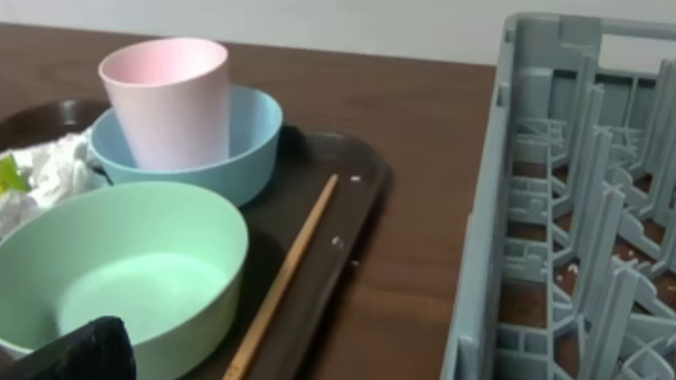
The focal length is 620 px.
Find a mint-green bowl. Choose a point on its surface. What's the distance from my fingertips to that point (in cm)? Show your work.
Where the fingertips would meet: pixel (419, 370), depth ≈ 9.5 cm
Mint-green bowl: pixel (131, 254), depth ≈ 33.7 cm
Ahead = object depth − fingertip depth = 33.7 − 9.5 = 24.2 cm
Right of the fingertips ≈ -16.0 cm
Down from the fingertips ≈ 2.5 cm
Distance = √(ahead² + right² + down²) = √(24.2² + (-16.0)² + 2.5²) = 29.1 cm
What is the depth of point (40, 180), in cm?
34.6
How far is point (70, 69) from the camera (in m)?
0.580
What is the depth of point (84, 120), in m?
0.481
